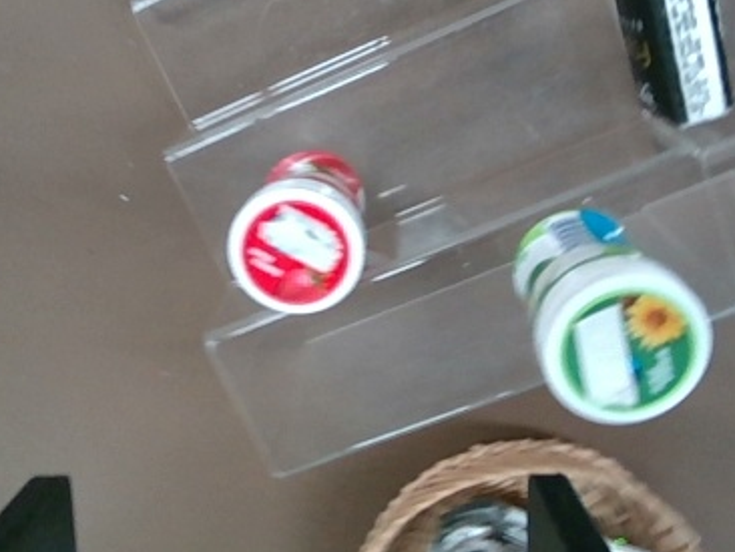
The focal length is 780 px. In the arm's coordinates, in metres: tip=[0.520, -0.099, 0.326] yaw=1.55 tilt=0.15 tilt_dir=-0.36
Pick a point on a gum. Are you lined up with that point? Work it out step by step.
Gum: at (621, 328)
Spot straight below the gripper: (349, 241)
Gap right in the picture: about 0.091 m
Gap up in the picture: about -0.011 m
Picture right, in the arm's axes = (cos(yaw), sin(yaw)) = (cos(1.55), sin(1.55)) = (0.021, 1.000)
Picture up, in the arm's axes = (-sin(yaw), cos(yaw)) = (-1.000, 0.021)
Move = gap right * picture right + gap up * picture up = 0.091 * (0.021, 1.000) + (-0.011) * (-1.000, 0.021) = (0.013, 0.091) m
New position = tip + move = (0.520, -0.099) + (0.013, 0.091) = (0.533, -0.008) m
Length of the move = sqrt(0.013^2 + 0.091^2) = 0.092 m
Lined up (within 0.02 m)? 0.092 >= 0.02, so no
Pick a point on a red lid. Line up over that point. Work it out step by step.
Red lid: at (296, 243)
Spot straight below the gripper: (349, 241)
Gap right in the picture: about -0.022 m
Gap up in the picture: about 0.000 m
Picture right, in the arm's axes = (cos(yaw), sin(yaw)) = (cos(1.55), sin(1.55)) = (0.021, 1.000)
Picture up, in the arm's axes = (-sin(yaw), cos(yaw)) = (-1.000, 0.021)
Move = gap right * picture right + gap up * picture up = -0.022 * (0.021, 1.000) + 0.000 * (-1.000, 0.021) = (0.000, -0.022) m
New position = tip + move = (0.520, -0.099) + (0.000, -0.022) = (0.520, -0.121) m
Length of the move = sqrt(0.000^2 + (-0.022)^2) = 0.022 m
Already lined up (within 0.02 m)? 0.022 >= 0.02, so no
